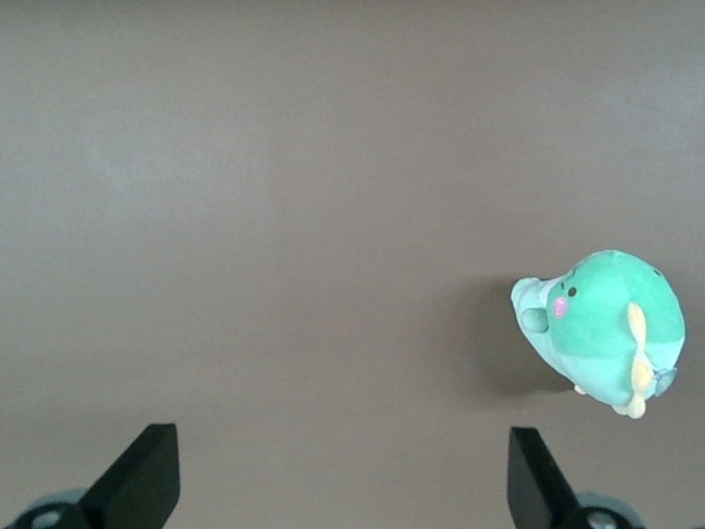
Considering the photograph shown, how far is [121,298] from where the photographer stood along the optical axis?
63.7cm

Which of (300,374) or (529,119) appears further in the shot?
(300,374)

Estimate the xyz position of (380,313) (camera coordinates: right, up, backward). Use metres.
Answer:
(0.031, -0.052, -0.613)

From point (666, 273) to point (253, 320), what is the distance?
44.7cm

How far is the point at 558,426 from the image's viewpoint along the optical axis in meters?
0.606

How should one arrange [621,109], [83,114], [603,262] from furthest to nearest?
[83,114]
[621,109]
[603,262]

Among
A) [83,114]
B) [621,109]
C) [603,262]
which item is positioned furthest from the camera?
[83,114]

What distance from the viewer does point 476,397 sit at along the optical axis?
2.006 ft

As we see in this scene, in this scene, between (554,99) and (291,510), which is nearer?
(554,99)

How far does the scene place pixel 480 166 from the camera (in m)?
0.589

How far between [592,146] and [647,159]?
0.060 metres

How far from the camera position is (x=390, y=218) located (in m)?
0.602

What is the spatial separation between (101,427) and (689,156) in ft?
2.324

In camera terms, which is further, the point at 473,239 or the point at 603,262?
the point at 473,239

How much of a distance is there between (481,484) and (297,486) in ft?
0.668

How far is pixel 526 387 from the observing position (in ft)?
1.986

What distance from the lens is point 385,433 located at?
0.624 metres

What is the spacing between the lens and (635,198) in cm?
57.6

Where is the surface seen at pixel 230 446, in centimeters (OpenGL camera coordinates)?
(-13.4, -20.2, -64.2)

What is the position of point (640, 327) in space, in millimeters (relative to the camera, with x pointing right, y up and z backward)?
(213, -47, -406)

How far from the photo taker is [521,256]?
1.946 ft

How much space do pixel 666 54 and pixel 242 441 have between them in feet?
2.032

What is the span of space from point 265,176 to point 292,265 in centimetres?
10.0
